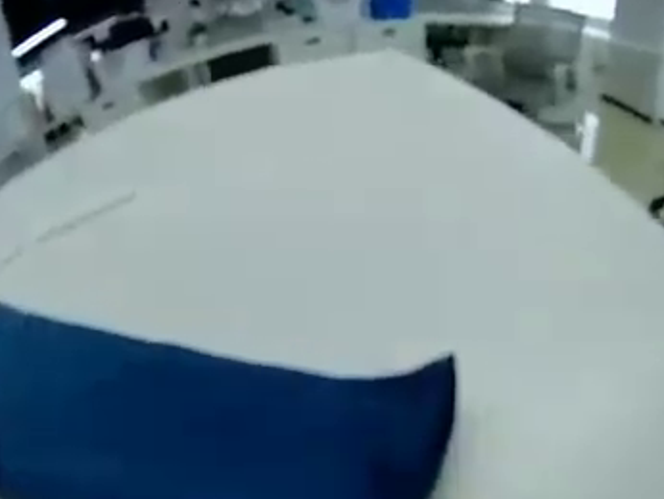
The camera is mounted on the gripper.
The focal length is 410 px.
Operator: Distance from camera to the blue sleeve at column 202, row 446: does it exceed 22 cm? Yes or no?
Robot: no
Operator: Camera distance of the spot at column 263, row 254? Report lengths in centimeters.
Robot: 24.1 cm
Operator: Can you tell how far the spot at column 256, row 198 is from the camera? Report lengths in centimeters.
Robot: 31.9 cm
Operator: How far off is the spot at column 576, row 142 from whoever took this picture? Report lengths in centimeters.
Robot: 219.0 cm
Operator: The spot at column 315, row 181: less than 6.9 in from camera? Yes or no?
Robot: no
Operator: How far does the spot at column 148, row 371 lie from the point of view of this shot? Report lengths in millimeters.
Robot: 176 mm
